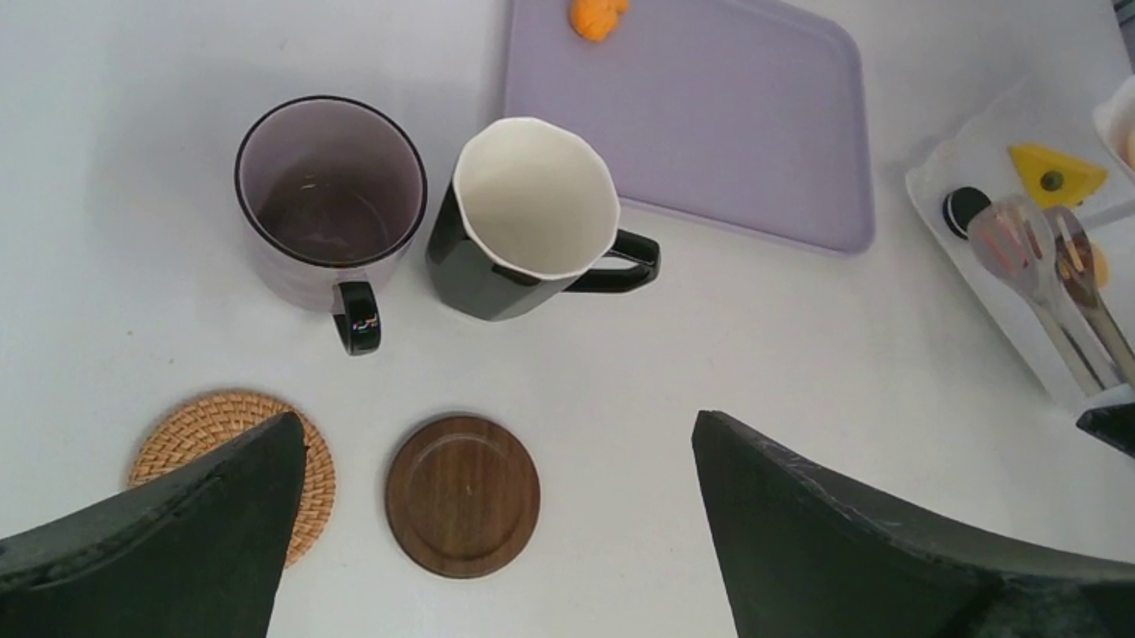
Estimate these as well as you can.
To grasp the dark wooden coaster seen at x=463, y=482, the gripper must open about 3.5 in.
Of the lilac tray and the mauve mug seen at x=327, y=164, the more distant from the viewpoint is the lilac tray.
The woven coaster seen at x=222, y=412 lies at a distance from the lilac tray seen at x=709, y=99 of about 16.2 in.
